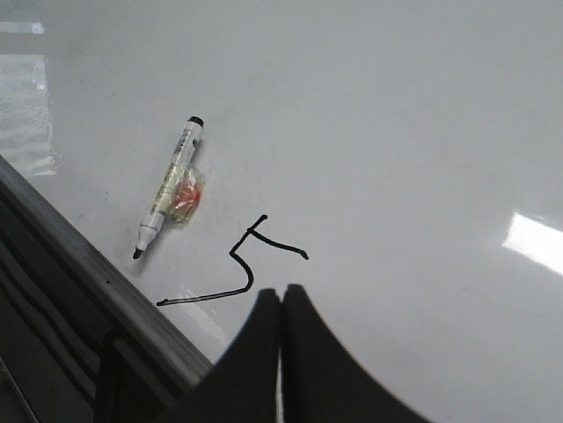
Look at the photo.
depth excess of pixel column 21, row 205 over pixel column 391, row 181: 11.3 cm
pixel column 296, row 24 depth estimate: 42.5 cm
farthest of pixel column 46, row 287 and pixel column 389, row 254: Pixel column 46, row 287
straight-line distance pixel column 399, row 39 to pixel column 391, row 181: 13.8 cm
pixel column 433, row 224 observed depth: 29.1 cm
